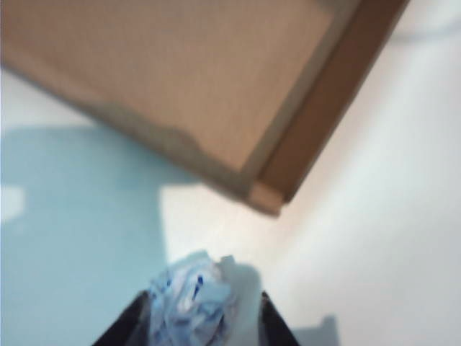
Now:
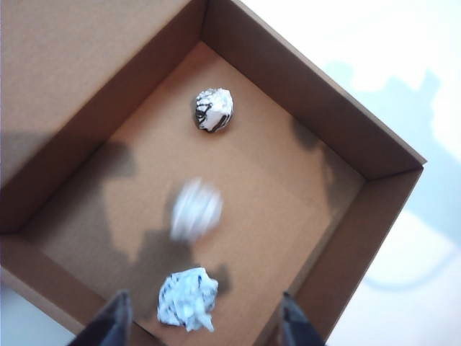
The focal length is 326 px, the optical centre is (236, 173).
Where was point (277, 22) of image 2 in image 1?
out of view
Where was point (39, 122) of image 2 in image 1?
out of view
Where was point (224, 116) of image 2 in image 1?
out of view
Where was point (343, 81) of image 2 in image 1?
out of view
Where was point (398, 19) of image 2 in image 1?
out of view
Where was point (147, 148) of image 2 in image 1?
out of view
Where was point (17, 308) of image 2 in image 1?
out of view
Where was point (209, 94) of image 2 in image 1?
out of view
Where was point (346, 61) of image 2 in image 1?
out of view
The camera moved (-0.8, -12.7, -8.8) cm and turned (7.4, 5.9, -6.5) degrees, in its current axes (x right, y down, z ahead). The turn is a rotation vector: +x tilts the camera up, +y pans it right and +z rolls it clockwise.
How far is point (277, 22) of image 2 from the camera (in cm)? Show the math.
Match in image 1: out of view, so can't triangulate
Estimated depth ≈ 28.5 cm
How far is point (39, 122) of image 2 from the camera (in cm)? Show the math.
Match in image 1: out of view, so can't triangulate
Estimated depth ≈ 17.1 cm
